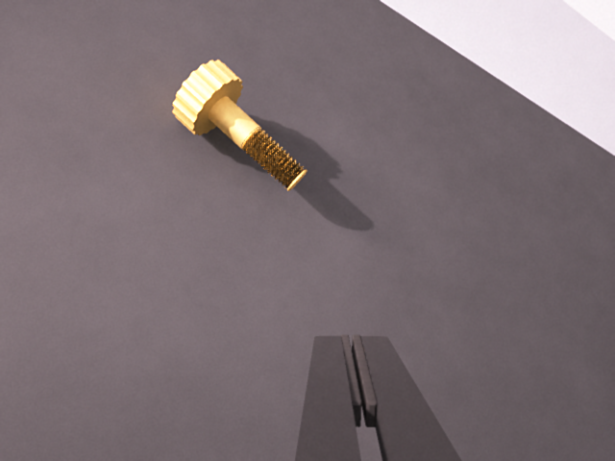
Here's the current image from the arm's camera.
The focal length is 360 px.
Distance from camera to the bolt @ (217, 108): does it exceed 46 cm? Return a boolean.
false
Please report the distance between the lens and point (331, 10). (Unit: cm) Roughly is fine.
32 cm
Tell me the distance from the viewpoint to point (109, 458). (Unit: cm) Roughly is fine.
13 cm
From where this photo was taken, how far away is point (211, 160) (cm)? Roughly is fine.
20 cm
